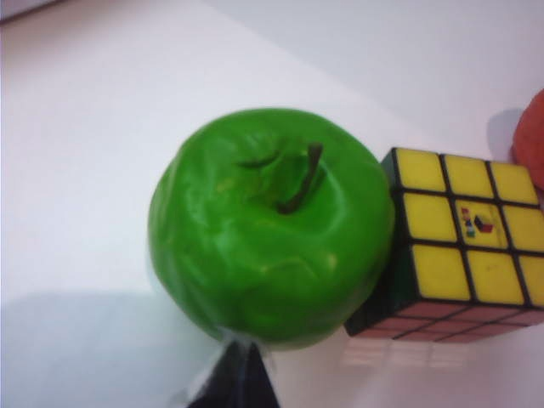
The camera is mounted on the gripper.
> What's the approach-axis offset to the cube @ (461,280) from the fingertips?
About 2.9 centimetres
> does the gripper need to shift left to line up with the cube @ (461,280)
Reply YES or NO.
NO
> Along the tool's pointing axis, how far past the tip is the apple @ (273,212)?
About 2.8 centimetres
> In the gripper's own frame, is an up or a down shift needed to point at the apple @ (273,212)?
Up
